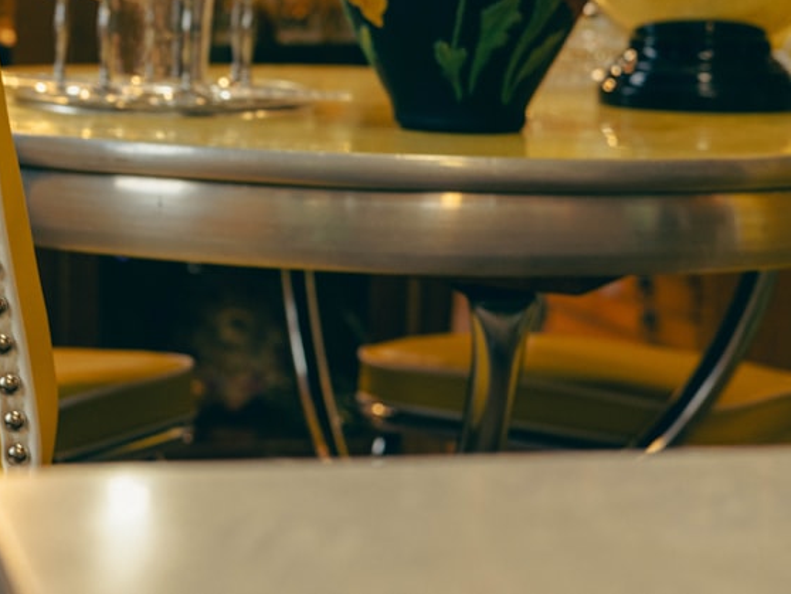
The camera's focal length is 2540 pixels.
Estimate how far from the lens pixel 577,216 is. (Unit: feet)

approximately 5.2 feet

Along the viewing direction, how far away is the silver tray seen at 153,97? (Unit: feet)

approximately 6.3 feet

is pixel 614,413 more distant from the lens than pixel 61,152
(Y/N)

Y

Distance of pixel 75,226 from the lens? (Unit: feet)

approximately 5.4 feet

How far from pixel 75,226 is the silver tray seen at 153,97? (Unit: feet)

approximately 1.0 feet

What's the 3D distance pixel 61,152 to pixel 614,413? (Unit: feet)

approximately 2.3 feet

